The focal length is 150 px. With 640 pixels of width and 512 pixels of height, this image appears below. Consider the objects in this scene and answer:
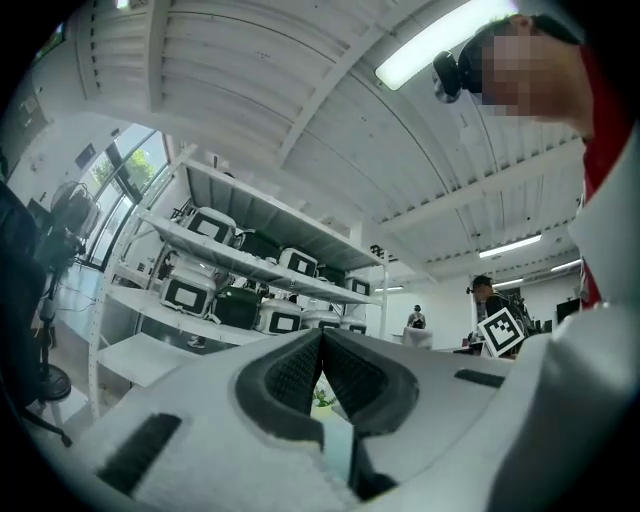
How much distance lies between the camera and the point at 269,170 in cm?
166.4

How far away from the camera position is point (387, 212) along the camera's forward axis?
2.328 metres

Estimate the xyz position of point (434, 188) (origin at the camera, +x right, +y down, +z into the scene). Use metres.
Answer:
(1.571, -0.902, 1.662)

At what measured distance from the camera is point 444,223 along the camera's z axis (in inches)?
85.11

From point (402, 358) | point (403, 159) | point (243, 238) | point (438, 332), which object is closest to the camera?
point (402, 358)

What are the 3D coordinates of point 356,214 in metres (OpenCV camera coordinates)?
(0.600, -0.647, 2.349)

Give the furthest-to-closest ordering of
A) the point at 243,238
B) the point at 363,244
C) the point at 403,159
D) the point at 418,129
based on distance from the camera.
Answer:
the point at 363,244 > the point at 403,159 > the point at 418,129 > the point at 243,238

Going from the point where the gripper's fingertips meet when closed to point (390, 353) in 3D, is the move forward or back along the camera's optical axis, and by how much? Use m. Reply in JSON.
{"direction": "back", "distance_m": 0.043}

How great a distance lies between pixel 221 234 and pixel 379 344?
1021 millimetres

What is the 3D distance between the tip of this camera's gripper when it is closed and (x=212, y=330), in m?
0.785

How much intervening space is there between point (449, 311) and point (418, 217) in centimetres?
351.0

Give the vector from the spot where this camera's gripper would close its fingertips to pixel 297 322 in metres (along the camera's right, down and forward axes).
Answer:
(-0.173, 0.461, 0.957)

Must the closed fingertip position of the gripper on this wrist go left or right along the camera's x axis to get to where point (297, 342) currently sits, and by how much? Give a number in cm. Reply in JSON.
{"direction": "left", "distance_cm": 2.1}

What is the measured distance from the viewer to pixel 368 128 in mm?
1235

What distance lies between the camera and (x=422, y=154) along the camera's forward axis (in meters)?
1.316

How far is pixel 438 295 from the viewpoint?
12.762 feet

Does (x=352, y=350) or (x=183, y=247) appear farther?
(x=183, y=247)

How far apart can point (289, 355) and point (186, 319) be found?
0.836 meters

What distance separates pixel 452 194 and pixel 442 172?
372 millimetres

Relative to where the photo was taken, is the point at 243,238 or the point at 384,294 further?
the point at 384,294

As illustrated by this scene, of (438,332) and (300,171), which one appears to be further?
(438,332)

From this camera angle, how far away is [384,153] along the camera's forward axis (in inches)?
57.08

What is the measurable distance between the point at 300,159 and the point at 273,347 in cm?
210.0

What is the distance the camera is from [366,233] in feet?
7.540

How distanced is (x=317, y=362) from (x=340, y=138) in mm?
1895

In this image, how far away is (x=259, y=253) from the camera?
3.059 ft

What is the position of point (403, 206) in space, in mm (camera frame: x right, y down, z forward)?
(1315, -751, 2117)
